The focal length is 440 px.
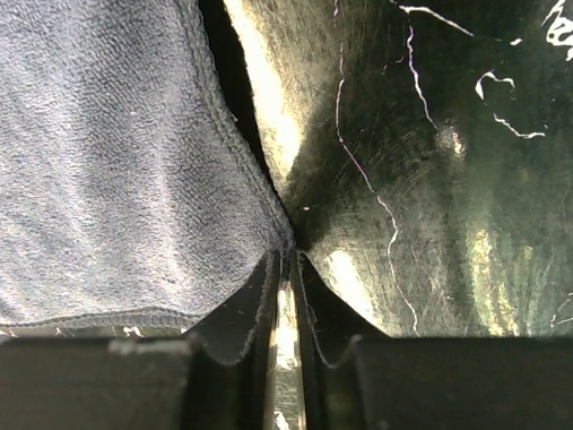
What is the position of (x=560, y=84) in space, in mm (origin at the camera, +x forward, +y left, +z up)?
(101, -63, 30)

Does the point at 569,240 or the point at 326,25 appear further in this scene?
the point at 569,240

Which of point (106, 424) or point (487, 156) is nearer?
point (106, 424)

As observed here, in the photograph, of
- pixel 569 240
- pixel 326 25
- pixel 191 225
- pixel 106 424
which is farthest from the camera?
pixel 191 225

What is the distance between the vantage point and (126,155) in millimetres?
140

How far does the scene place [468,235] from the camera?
0.440 ft

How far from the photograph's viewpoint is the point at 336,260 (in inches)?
6.02

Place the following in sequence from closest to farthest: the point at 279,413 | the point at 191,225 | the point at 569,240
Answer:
the point at 569,240 < the point at 191,225 < the point at 279,413

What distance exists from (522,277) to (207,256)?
0.347ft

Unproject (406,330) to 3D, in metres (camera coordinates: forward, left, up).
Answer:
(0.169, -0.046, -0.044)

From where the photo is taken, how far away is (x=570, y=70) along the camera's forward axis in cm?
9.8

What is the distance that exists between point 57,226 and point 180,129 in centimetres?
7.3

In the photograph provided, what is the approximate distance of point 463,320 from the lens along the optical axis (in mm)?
158

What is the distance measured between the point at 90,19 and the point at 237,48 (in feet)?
0.126

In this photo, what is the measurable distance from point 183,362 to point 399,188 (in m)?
0.100

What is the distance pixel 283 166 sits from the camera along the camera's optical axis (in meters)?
0.133

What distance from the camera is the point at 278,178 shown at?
13.6 cm

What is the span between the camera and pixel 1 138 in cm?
14.7

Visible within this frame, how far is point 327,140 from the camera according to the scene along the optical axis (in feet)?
0.407

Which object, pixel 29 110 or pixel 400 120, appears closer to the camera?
pixel 400 120

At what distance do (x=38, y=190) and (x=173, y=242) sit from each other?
5.2 cm

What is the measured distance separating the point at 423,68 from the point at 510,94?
2.2 centimetres

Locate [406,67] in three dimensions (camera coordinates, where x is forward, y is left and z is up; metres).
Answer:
(0.106, -0.029, 0.036)
